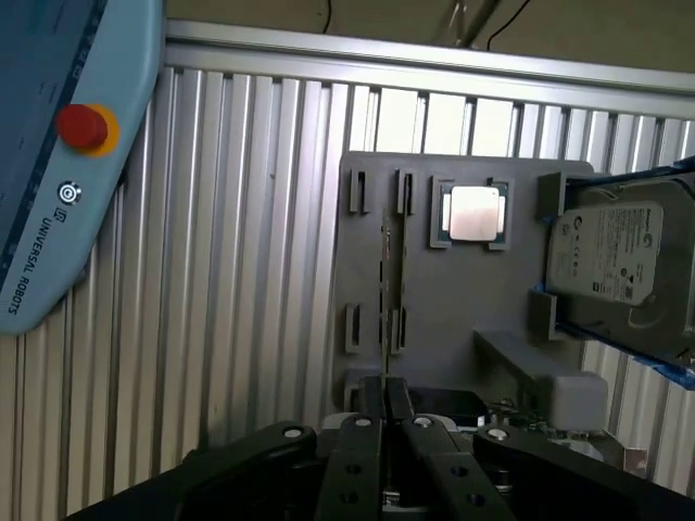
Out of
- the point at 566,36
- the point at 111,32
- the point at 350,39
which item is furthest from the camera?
the point at 566,36

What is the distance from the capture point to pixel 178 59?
340mm

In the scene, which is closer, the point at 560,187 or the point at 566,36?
the point at 560,187

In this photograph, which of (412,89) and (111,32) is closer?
(111,32)

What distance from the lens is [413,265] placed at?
351 mm

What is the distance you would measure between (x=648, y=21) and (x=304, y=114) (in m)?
1.313

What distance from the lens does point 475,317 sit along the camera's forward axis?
0.356m

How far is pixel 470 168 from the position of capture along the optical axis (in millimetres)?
346

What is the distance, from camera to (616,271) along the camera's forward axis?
26.3 centimetres

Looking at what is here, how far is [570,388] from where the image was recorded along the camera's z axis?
220 mm

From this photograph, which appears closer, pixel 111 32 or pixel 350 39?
pixel 111 32

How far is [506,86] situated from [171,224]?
300 millimetres

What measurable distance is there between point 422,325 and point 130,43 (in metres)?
0.303

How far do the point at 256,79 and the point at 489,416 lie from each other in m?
0.311

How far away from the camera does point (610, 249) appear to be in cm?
27.0

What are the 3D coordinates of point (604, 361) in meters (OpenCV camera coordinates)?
(0.224, 0.084, 0.369)

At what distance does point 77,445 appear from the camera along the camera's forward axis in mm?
367

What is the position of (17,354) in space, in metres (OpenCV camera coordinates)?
(-0.281, 0.076, 0.361)

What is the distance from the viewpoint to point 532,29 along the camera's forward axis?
115.5 centimetres

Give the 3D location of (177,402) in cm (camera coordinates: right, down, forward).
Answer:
(-14.5, 11.7, 36.5)

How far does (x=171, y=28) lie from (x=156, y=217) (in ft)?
0.491

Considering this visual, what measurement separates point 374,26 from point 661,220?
1103 mm

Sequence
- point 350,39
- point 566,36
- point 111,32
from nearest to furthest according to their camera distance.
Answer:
point 111,32, point 350,39, point 566,36
